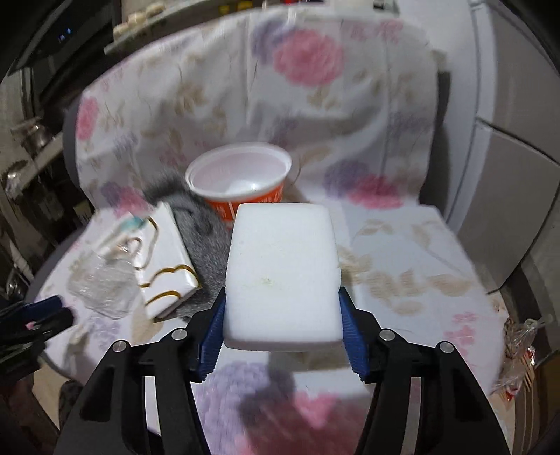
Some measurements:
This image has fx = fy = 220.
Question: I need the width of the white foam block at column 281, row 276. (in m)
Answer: About 0.062 m.

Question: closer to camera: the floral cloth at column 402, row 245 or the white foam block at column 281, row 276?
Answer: The white foam block.

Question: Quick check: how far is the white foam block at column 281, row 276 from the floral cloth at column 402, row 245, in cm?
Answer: About 19.0 cm.

